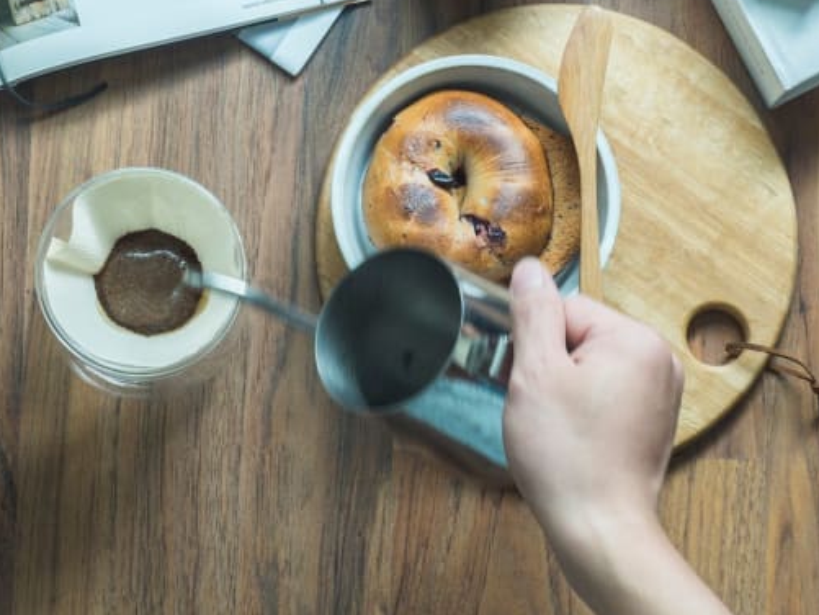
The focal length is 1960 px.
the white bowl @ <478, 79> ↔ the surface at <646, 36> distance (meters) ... 0.10
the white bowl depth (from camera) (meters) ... 1.01
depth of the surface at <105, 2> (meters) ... 1.06
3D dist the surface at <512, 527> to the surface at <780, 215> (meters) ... 0.22
